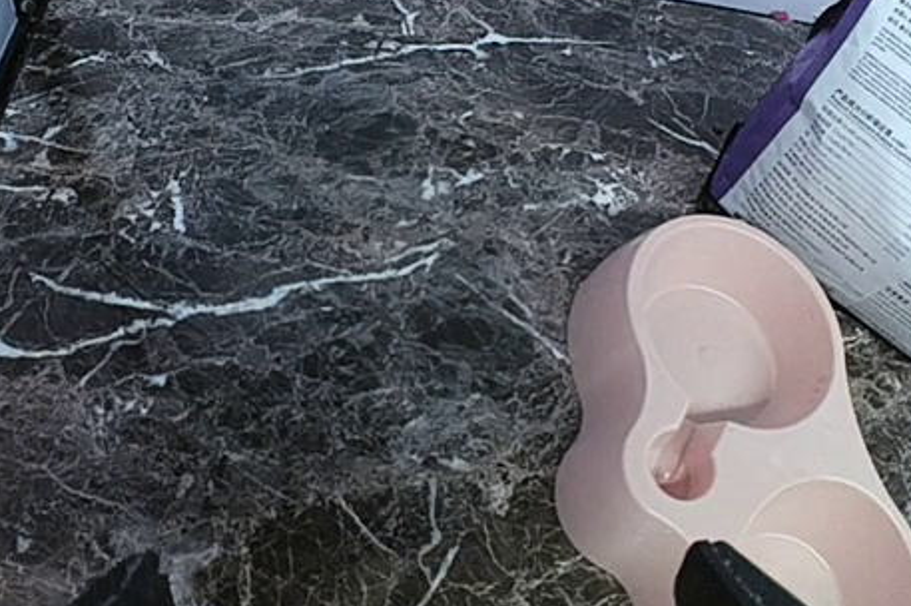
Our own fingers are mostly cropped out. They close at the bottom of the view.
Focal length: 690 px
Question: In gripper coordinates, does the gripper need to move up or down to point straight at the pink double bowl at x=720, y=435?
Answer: Down

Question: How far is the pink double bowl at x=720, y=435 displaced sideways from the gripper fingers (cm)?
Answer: 13.7cm to the right

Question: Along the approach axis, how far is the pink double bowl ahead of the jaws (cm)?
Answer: About 15.9cm

